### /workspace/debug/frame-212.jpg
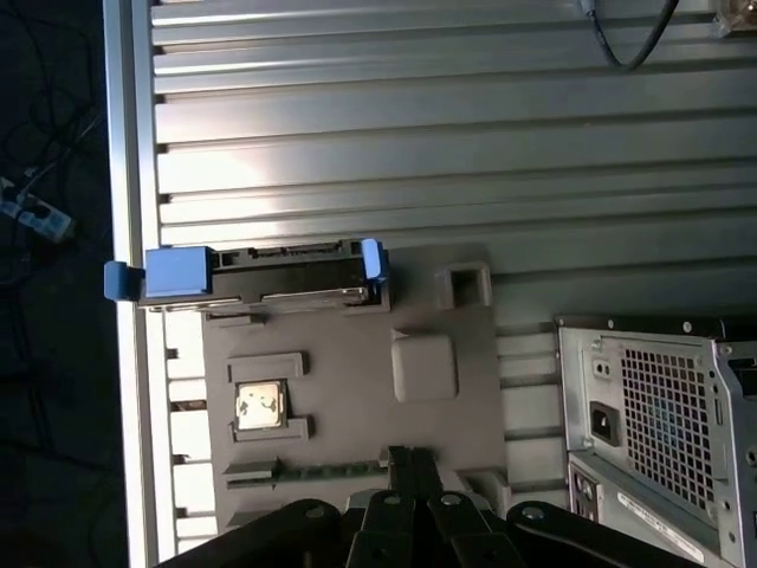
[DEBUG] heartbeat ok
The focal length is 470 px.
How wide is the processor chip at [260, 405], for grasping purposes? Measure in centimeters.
3.8
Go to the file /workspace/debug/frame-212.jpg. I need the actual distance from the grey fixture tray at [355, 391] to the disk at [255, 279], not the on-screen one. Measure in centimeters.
16.9
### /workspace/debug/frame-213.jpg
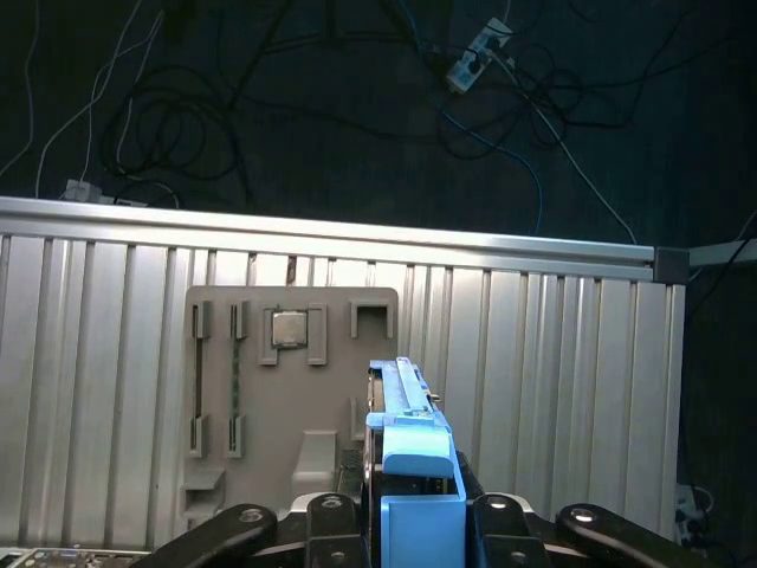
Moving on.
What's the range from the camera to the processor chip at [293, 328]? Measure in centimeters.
45.3
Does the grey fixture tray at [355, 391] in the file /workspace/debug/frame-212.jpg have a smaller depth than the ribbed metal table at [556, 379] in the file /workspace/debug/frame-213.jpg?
Yes.
